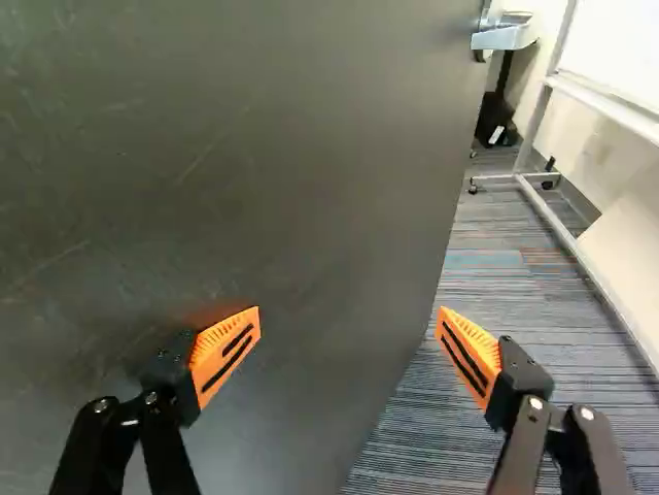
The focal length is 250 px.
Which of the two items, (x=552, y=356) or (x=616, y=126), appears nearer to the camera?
(x=552, y=356)

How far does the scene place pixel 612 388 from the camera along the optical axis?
32.22 inches

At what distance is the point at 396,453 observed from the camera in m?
0.787

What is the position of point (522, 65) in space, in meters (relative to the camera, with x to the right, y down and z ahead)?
(1.536, -1.612, 1.992)

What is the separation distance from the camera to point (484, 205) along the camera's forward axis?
1619 millimetres

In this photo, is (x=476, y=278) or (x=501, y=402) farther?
(x=476, y=278)

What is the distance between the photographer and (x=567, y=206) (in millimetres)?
1510

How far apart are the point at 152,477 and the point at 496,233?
168.1cm

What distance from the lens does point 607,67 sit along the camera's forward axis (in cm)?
90.5

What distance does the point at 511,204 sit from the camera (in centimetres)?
158.9

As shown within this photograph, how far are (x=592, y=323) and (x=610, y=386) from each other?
26.2 centimetres

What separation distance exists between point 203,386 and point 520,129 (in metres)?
2.799

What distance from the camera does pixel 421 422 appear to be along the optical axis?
0.838m

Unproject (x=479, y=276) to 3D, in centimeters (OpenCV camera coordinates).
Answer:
(70.8, 9.3, 123.0)

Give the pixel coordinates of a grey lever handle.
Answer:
[506, 36]

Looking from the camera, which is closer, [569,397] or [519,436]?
[519,436]

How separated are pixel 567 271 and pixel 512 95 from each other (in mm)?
1885

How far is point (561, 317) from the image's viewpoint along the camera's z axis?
102.6 cm
